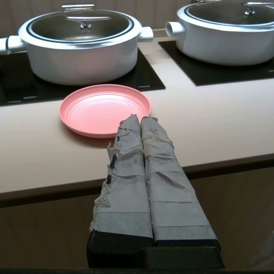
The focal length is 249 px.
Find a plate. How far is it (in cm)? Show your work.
Pixel: (103, 109)
Endpoints: (58, 111), (150, 111)
Apparent span = 150 - 58 = 92 px
Physical span ≈ 19.4 cm
Depth = focal length · physical span / apparent span = 249 · 19.4 / 92 = 52.5 cm
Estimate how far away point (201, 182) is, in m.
0.461
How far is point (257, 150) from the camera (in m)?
0.456
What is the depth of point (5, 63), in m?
0.761
